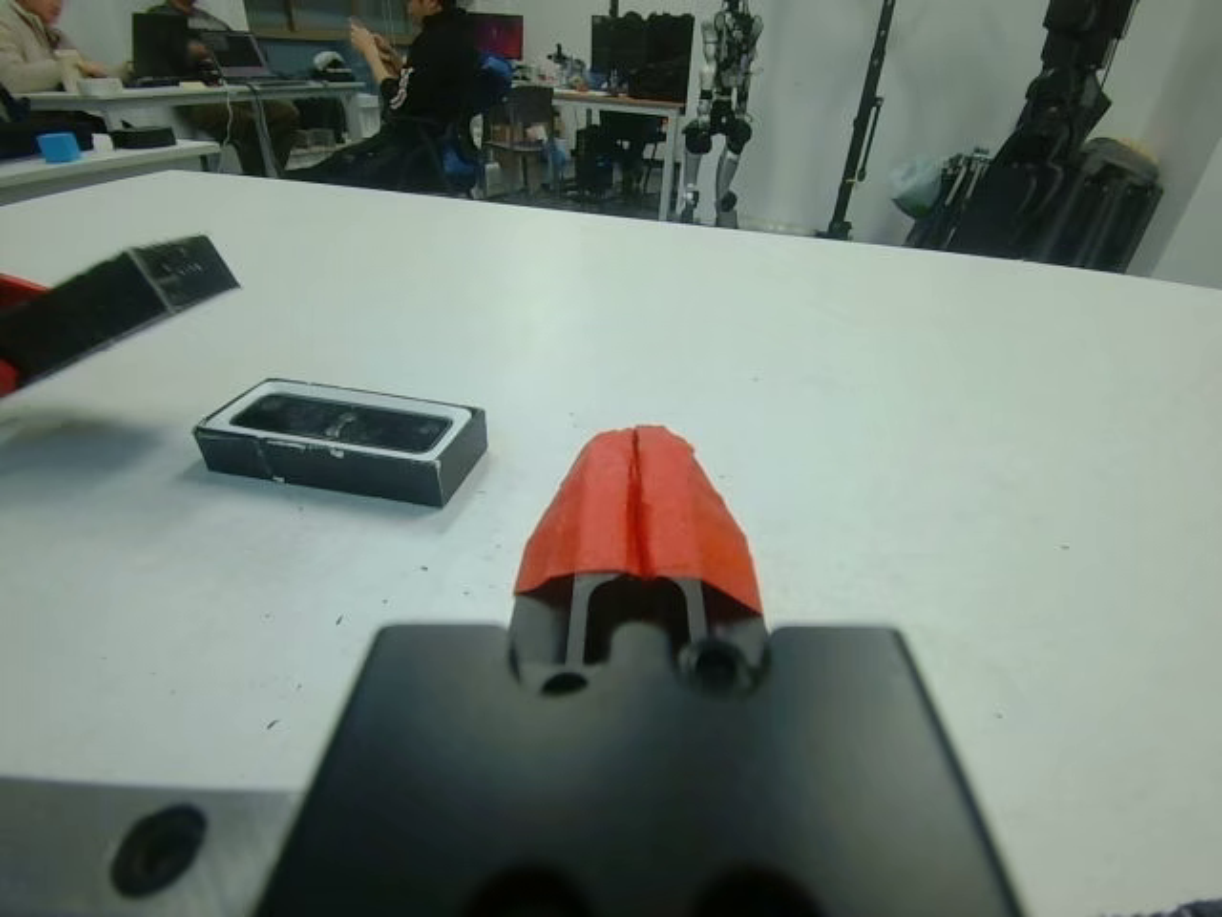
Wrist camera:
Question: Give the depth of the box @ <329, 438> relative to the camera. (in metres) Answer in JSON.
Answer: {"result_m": 0.23}

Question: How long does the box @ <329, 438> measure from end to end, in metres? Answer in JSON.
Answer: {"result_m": 0.11}

